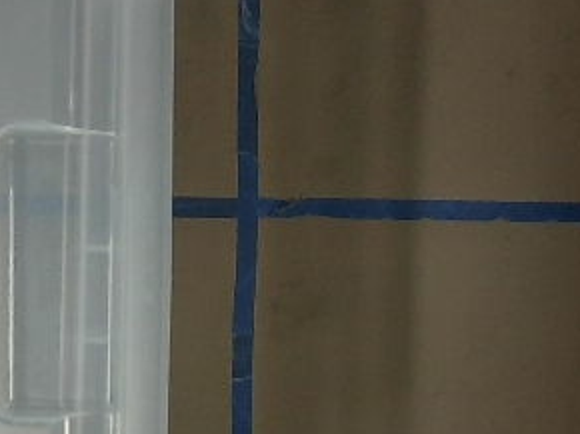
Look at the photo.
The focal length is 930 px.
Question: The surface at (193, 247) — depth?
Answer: 448 mm

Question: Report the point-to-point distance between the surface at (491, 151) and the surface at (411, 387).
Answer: 121 mm

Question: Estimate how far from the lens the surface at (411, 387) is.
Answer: 462 mm

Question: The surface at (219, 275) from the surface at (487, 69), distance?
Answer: 161 mm

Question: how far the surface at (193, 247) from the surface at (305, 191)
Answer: 60 mm

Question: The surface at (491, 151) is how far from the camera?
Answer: 458 mm

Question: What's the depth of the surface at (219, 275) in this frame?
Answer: 450 mm

